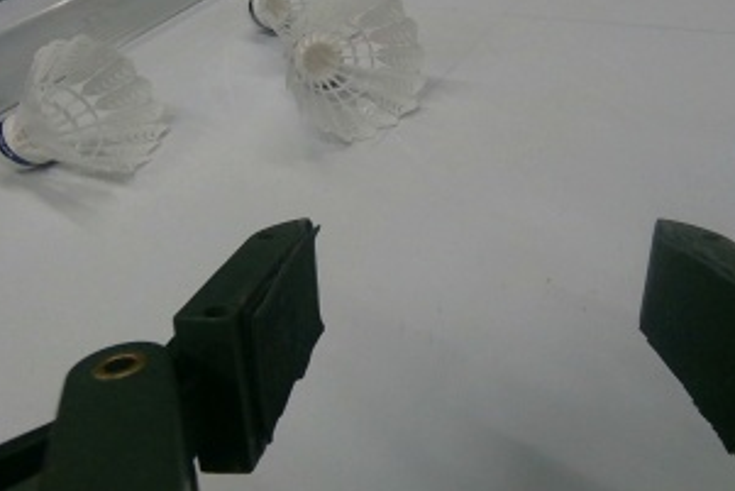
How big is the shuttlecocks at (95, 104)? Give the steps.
Real size ≈ 6.1 cm
Edge pixels: (63, 163), (123, 54)
Apparent size = √((123 − 63)² + (163 − 54)²) = 124 px
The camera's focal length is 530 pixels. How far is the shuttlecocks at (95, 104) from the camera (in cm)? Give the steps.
Depth = focal length × real size / apparent size = 530 × 6.1 / 124 = 26.1 cm
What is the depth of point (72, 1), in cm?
45.5
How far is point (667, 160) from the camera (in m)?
0.200
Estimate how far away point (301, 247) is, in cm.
9.0
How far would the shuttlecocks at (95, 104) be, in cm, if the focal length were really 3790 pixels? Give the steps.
Depth = focal length × real size / apparent size = 3790 × 6.1 / 124 = 186.4 cm
